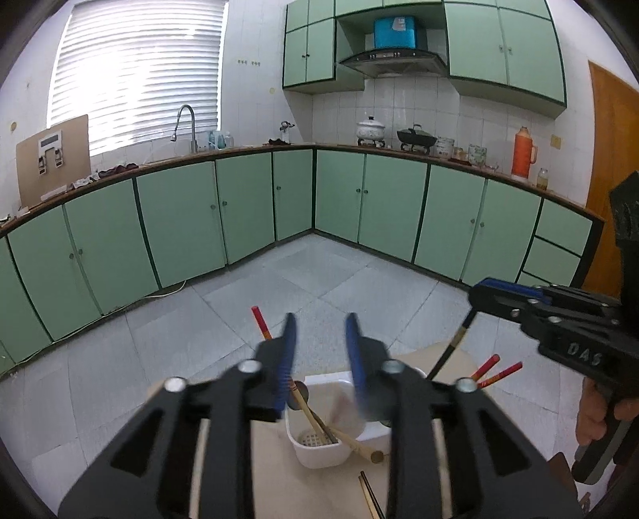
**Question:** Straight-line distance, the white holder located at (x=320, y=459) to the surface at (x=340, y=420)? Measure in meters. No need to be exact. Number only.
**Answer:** 0.06

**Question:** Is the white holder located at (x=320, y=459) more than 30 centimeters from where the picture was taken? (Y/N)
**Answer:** N

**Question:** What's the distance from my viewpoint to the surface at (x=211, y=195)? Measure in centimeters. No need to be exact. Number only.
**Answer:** 131

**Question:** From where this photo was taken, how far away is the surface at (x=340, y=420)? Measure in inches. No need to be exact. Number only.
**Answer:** 8

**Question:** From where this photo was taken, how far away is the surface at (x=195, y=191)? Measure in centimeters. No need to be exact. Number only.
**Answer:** 122

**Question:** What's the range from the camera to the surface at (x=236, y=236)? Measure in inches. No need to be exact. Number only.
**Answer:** 61

